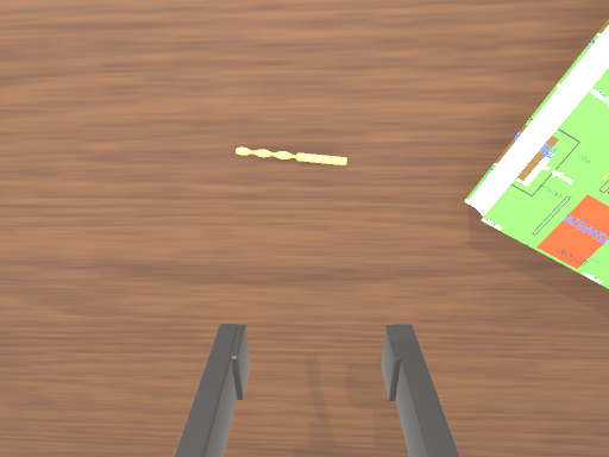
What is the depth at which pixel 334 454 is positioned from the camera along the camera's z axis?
1.161 ft

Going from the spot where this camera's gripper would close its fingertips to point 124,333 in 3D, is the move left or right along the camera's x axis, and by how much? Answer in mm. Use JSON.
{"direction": "left", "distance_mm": 150}

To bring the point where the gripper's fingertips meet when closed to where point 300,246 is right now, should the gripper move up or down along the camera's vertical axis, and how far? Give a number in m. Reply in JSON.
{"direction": "up", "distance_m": 0.027}

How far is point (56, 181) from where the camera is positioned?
233mm

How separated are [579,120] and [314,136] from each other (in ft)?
0.440

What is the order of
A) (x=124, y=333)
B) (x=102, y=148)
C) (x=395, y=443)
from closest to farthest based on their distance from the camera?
(x=102, y=148) < (x=124, y=333) < (x=395, y=443)

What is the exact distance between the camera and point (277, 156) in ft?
0.705

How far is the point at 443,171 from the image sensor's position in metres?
0.220

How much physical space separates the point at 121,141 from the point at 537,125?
0.785 ft

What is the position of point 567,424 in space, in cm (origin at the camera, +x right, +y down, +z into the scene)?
(23.4, 17.4, 32.0)

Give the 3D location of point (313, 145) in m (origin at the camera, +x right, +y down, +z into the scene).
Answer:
(0.005, -0.049, 0.216)

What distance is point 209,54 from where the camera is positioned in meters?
0.195

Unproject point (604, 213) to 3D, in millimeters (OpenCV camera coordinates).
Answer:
(165, -8, 198)

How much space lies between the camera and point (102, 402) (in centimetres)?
33.3

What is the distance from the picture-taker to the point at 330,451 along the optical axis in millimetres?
352

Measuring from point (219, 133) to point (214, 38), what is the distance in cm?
5.0

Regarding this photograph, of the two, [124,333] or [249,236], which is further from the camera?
[124,333]

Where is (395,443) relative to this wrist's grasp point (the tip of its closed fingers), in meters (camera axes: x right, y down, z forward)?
(0.083, 0.164, 0.218)

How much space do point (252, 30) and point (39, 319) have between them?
27.4 centimetres

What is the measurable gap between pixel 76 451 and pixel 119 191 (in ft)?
1.013

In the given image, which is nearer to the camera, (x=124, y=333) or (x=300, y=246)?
(x=300, y=246)

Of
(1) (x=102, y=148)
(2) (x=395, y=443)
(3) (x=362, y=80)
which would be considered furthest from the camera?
(2) (x=395, y=443)

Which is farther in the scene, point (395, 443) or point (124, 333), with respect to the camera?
point (395, 443)

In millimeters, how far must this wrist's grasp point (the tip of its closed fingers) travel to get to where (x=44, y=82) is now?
212

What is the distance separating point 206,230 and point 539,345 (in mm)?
267

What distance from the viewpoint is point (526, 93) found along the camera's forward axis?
0.198 metres

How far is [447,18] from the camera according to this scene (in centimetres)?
18.3
